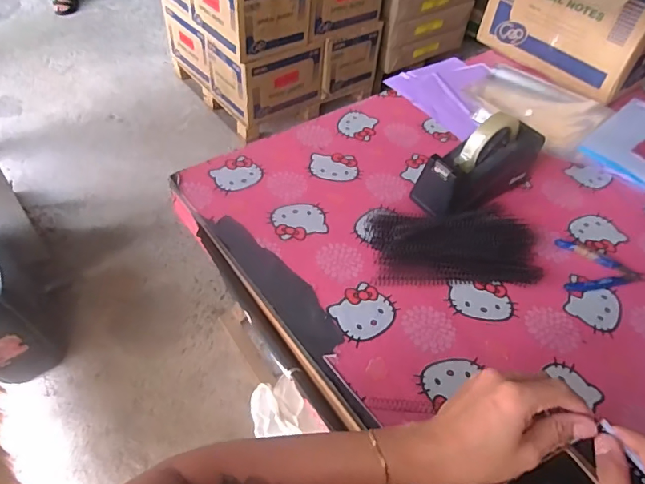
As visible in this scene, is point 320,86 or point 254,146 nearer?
point 254,146

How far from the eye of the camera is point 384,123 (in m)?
0.89

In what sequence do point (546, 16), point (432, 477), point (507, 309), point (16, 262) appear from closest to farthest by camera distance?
point (432, 477) < point (507, 309) < point (546, 16) < point (16, 262)

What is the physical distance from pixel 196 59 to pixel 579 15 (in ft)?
6.20

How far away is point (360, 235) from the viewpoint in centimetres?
68.7

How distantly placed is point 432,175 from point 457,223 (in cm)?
7.9

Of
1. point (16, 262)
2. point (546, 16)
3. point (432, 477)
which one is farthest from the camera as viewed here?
point (16, 262)

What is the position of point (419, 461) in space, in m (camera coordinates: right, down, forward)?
(0.074, 0.169, 0.359)

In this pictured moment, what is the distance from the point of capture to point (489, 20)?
1102mm

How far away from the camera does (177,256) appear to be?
1808 mm

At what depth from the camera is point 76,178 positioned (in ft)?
7.06

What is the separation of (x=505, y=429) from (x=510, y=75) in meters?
0.88

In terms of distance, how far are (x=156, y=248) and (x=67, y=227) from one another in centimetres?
41.1

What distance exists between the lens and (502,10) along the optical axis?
1065 mm

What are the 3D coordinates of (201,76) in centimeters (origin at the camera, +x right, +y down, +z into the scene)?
(-62.2, -84.9, 236.5)

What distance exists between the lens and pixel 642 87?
3.480 feet

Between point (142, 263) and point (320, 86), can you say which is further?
point (320, 86)

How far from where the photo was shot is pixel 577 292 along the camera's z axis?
0.66 metres

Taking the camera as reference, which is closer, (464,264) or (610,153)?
(464,264)

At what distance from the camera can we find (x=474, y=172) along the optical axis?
2.334 feet

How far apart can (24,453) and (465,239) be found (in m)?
1.41

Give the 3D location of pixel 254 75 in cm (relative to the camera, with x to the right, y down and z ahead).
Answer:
(-29.5, -71.6, 199.1)

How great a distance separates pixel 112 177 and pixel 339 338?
1969 millimetres
